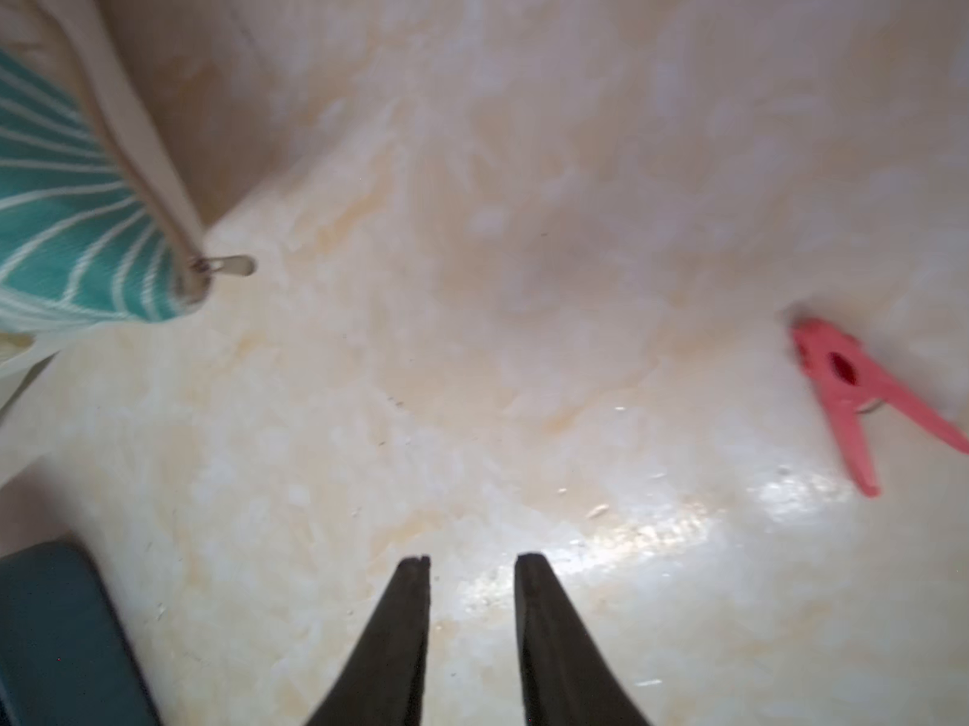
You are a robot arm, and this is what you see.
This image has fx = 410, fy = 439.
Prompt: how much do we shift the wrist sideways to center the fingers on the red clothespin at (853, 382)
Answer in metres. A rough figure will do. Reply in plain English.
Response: 0.12 m to the right to line up with the red clothespin at (853, 382).

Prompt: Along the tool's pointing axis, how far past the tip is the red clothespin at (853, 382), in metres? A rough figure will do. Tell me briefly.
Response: Roughly 0.06 m ahead of the tips.

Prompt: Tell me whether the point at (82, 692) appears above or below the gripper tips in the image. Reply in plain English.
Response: In the image, the point at (82, 692) is below the gripper tips.

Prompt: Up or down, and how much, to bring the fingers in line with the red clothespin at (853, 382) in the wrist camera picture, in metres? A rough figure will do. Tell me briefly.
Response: 0.02 m up.

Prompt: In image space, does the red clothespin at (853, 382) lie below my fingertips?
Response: No.

